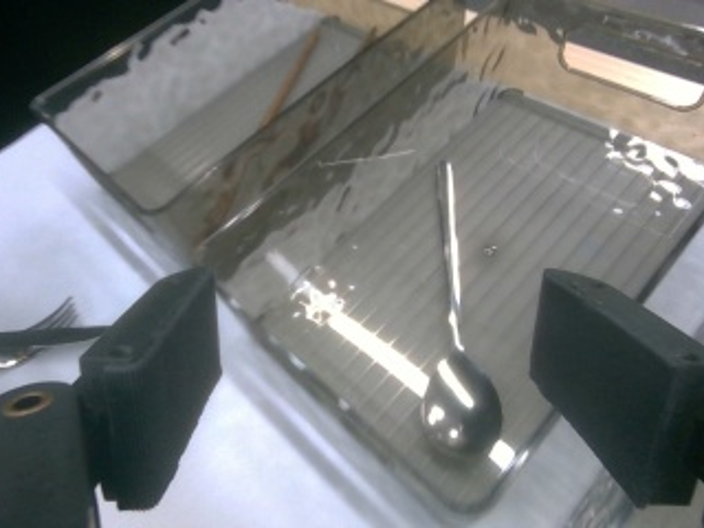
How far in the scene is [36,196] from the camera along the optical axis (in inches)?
14.11

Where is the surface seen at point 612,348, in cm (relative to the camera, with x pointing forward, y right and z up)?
(7.9, 4.2, -1.4)

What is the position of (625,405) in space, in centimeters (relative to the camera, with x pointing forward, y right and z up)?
(7.7, 4.3, -2.2)

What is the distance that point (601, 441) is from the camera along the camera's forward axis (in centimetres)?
8.2

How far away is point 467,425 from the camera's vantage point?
0.217m

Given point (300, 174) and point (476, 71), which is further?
point (476, 71)

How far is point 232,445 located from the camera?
24.0cm

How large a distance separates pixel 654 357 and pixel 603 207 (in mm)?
245

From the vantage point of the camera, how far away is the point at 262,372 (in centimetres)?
25.9

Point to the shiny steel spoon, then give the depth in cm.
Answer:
(456, 364), 24.0 cm

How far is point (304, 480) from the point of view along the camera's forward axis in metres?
0.227

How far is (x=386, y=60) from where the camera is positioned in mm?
290

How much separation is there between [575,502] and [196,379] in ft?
0.638

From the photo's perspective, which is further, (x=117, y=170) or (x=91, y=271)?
(x=117, y=170)

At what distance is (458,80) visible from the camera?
0.989 feet

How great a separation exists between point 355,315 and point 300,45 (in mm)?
274

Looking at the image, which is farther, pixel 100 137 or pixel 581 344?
pixel 100 137

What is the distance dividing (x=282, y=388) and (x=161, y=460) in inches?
7.31
